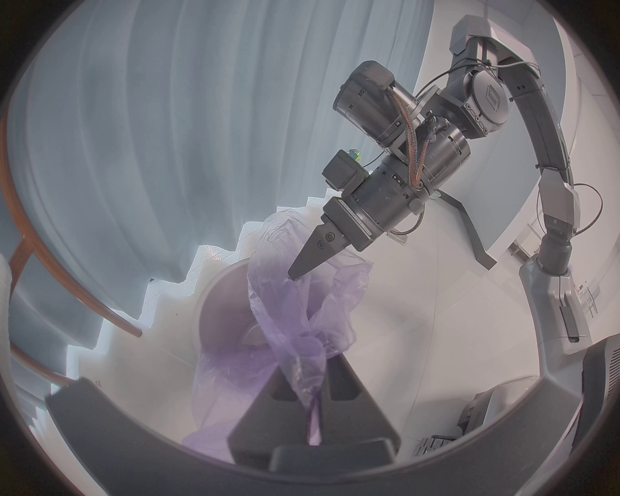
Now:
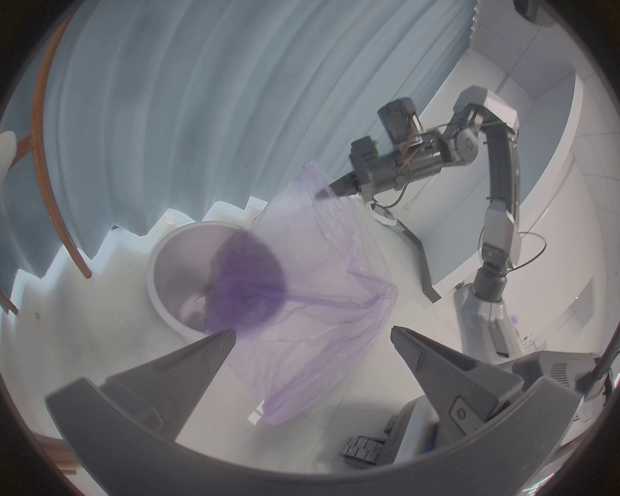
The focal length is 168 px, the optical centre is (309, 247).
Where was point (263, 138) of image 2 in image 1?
[271, 145]
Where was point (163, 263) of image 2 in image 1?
[209, 320]
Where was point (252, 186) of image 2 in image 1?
[275, 196]
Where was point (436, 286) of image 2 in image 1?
[489, 251]
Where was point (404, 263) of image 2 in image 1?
[450, 232]
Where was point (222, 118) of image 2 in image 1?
[220, 140]
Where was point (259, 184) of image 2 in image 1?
[283, 191]
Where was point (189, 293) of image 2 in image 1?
[244, 325]
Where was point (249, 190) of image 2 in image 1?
[274, 201]
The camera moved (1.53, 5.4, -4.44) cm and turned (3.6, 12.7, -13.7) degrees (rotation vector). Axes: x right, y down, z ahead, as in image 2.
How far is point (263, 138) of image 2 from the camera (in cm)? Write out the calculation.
Same point in image 1: (271, 145)
Lens distortion: too large to triangulate
Depth by eye ≈ 51.8 cm
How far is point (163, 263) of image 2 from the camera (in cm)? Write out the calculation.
Same point in image 1: (209, 320)
Lens distortion: too large to triangulate
Depth by eye ≈ 22.1 cm
